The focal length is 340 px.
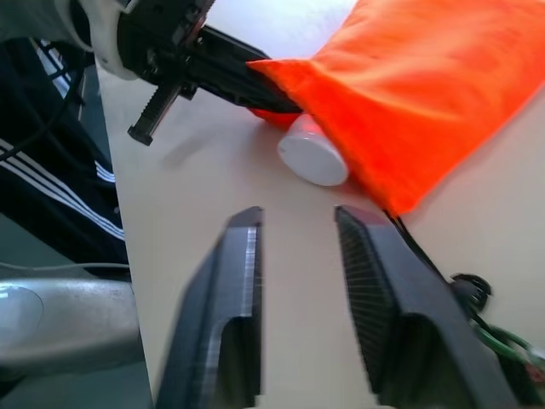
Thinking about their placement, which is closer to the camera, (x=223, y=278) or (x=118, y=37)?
(x=223, y=278)

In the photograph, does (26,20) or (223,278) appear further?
(26,20)

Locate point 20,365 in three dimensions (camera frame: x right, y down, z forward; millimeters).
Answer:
(-219, 143, 295)

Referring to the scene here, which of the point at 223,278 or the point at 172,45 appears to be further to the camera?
the point at 172,45

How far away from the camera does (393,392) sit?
0.067 meters

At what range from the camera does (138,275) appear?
0.177 meters

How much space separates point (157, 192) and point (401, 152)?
0.143 meters

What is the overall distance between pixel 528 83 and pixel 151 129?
0.232 m

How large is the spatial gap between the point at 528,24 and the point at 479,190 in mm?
129

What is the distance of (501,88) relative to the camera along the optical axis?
192mm

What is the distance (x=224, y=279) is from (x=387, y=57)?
0.626 feet

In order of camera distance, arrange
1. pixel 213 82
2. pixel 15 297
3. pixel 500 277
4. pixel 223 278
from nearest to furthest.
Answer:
pixel 223 278 → pixel 500 277 → pixel 213 82 → pixel 15 297

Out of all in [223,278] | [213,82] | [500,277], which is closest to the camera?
[223,278]

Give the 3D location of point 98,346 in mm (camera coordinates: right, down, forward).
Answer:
(-174, 146, 341)

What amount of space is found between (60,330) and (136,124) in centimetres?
24.0

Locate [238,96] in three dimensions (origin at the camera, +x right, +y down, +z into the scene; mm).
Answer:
(-18, -64, 201)

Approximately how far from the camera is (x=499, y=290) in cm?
14.0

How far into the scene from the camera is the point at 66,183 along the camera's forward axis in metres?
0.686

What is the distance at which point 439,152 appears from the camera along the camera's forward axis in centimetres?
17.4

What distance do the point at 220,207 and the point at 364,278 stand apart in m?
0.133

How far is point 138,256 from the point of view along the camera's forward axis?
184 mm

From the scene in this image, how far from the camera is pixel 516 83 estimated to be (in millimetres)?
198

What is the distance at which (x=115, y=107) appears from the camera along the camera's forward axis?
0.269 meters
